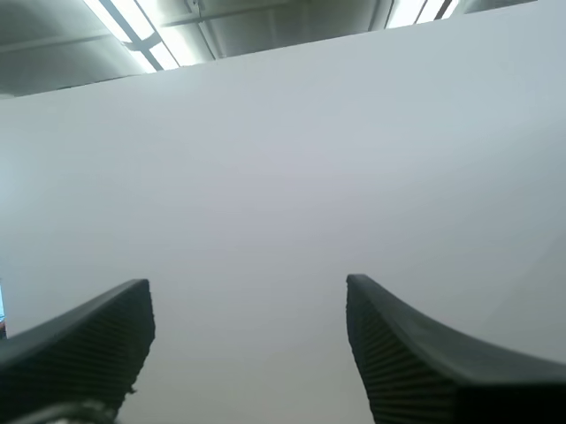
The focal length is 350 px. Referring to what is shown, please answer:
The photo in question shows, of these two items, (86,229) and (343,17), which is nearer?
(86,229)

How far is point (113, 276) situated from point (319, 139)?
407 millimetres

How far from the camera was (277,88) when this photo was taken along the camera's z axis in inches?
22.38

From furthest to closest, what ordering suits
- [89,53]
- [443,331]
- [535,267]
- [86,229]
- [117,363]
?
[89,53]
[86,229]
[535,267]
[117,363]
[443,331]

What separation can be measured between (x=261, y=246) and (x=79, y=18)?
218.0cm

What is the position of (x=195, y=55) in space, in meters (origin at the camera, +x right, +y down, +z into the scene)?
(-0.628, -1.051, 2.300)

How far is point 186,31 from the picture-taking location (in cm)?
213.4

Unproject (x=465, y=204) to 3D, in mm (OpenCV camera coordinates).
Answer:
(278, -10, 539)

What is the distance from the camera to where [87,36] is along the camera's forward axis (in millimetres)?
2101

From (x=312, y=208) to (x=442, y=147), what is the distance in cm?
23.0

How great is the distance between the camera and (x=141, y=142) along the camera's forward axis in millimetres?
576

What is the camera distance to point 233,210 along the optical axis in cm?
55.7

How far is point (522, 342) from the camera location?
519 millimetres

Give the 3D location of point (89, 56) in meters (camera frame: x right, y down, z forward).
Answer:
(-1.327, -1.028, 2.264)

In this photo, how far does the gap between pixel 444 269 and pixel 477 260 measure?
2.09 inches

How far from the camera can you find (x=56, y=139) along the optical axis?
0.587 m

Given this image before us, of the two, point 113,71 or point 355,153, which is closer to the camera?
point 355,153

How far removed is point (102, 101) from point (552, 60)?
0.749 m

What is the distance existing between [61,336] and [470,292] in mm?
571

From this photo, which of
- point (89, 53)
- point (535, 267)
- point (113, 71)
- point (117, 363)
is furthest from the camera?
point (113, 71)

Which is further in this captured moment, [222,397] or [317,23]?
[317,23]

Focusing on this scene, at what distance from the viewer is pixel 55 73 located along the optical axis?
7.895 feet

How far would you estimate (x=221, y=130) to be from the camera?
1.865ft
